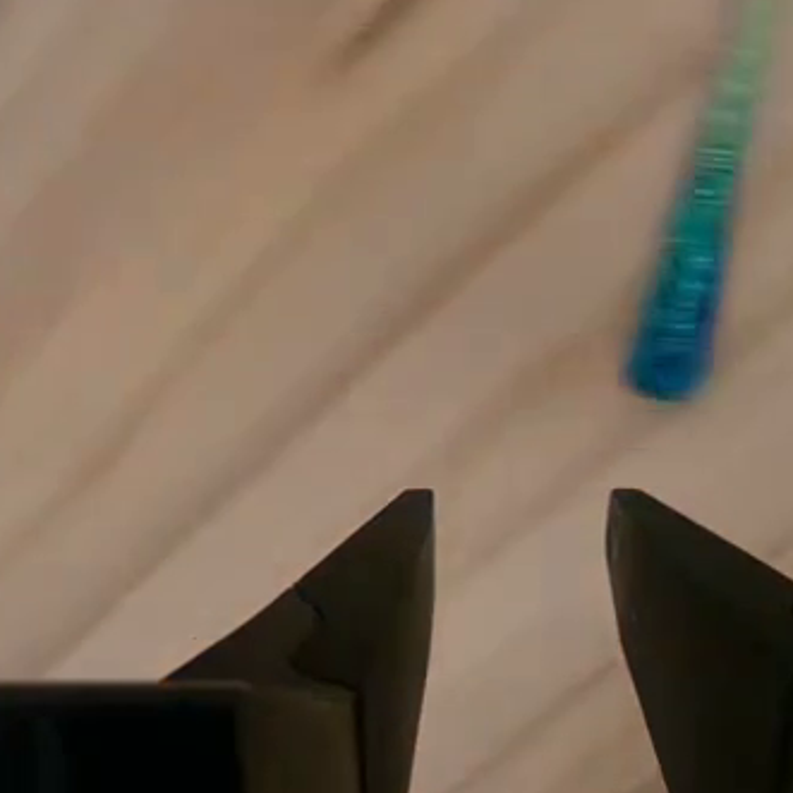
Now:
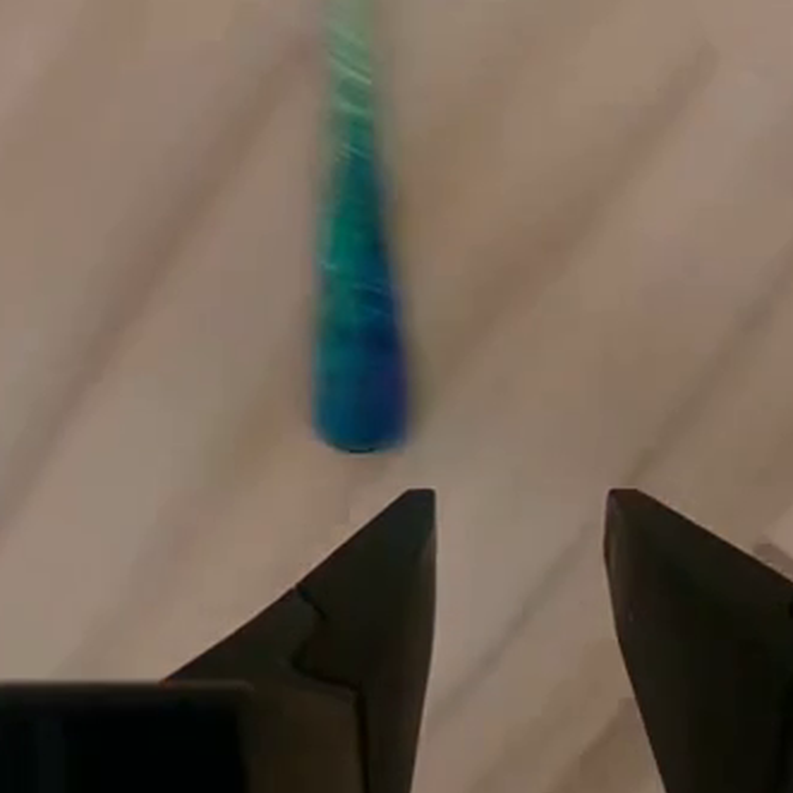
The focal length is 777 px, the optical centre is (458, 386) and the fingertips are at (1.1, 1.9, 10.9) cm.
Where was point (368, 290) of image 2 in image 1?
[700, 265]
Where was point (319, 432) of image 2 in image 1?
[625, 376]
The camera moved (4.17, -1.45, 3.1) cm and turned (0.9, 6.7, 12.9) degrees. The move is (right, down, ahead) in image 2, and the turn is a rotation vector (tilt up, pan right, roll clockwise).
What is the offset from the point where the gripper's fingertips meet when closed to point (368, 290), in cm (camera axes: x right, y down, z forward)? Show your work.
Match in image 1: (700, 265)
Lens distortion: small
With the camera's turn undone = (700, 265) rotated by (-0.9, -6.7, -12.9) degrees = (573, 241)
Parallax in x = 573 − 368 = 205 px
Pixels from centre = 573 − 458 = 115 px
Depth = (focal length × move right − pixels from centre × move ahead) ÷ parallax = (777 × 4.17 − 115 × 3.1) ÷ 205 = (3240.09 − 356.5) ÷ 205 = 2883.59 ÷ 205 = 14.1 cm
Right of the camera = (x − centre x) × depth ÷ focal length = (368 − 458) × 14.1 ÷ 777 = -1.6 cm
Down from the camera = (y − centre y) × depth ÷ focal length = (290 − 386) × 14.1 ÷ 777 = -1.7 cm
Offset = (right, down, depth) − fingertips = (-1.6, -1.7, 14.1) − (1.1, 1.9, 10.9) = (-2.7, -3.6, 3.2) cm
Between the fingers? no
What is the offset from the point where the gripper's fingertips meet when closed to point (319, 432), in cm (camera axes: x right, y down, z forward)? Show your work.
Match in image 1: (625, 376)
Lens distortion: small
With the camera's turn undone = (625, 376) rotated by (-0.9, -6.7, -12.9) degrees = (528, 362)
Parallax in x = 528 − 319 = 209 px
Pixels from centre = 528 − 458 = 70 px
Depth = (focal length × move right − pixels from centre × move ahead) ÷ parallax = (777 × 4.17 − 70 × 3.1) ÷ 209 = (3240.09 − 217) ÷ 209 = 3023.09 ÷ 209 = 14.5 cm
Right of the camera = (x − centre x) × depth ÷ focal length = (319 − 458) × 14.5 ÷ 777 = -2.6 cm
Down from the camera = (y − centre y) × depth ÷ focal length = (432 − 386) × 14.5 ÷ 777 = 0.9 cm
Offset = (right, down, depth) − fingertips = (-2.6, 0.9, 14.5) − (1.1, 1.9, 10.9) = (-3.7, -1.0, 3.6) cm
Between the fingers? no
